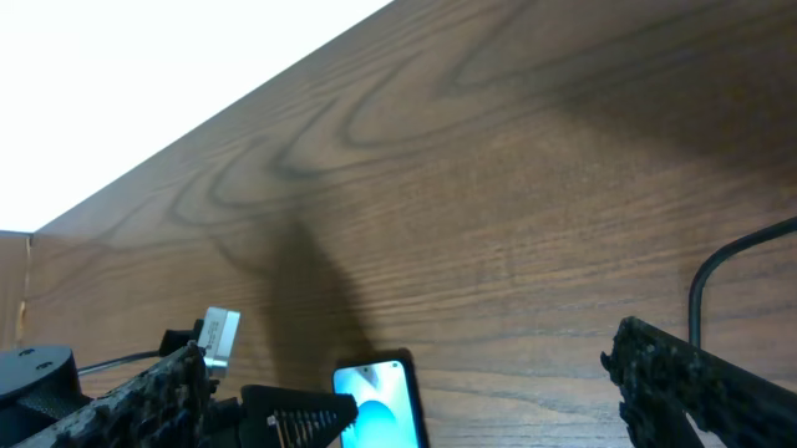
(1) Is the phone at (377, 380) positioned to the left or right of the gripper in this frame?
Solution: left
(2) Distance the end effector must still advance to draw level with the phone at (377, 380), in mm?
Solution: 157 mm
